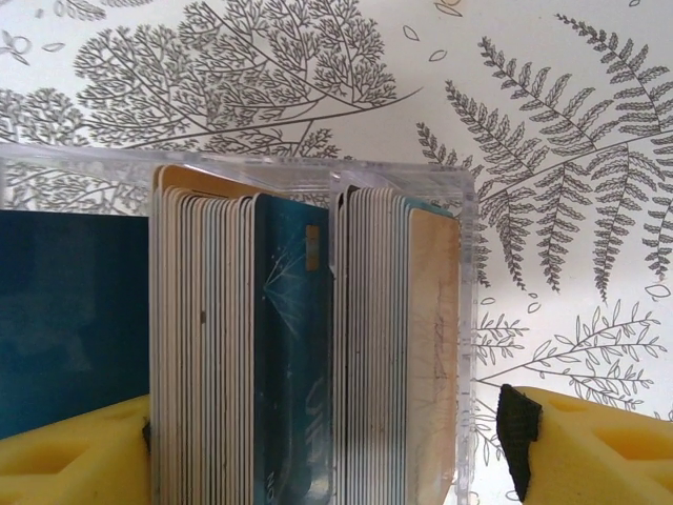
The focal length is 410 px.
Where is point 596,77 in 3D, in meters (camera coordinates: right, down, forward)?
(0.092, -0.063, 0.145)

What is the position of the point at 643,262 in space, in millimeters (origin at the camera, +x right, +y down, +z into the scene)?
(110, 4, 147)

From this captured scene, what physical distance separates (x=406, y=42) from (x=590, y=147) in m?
0.08

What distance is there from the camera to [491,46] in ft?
0.47

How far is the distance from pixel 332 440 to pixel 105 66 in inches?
5.52

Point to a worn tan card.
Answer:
[432,337]

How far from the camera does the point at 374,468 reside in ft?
0.28

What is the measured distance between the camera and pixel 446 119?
14.4cm

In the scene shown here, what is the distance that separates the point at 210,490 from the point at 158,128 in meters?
0.12

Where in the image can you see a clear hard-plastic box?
(401, 179)

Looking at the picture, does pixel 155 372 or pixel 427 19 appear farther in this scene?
pixel 427 19

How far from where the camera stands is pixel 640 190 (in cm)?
14.7

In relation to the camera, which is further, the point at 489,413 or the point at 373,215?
the point at 489,413

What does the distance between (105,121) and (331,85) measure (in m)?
0.08

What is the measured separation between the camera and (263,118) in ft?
0.46

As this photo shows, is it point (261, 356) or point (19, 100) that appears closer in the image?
point (261, 356)

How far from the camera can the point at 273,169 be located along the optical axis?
0.478ft

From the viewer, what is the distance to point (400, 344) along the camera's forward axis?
0.280 feet

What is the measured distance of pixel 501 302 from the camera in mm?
146
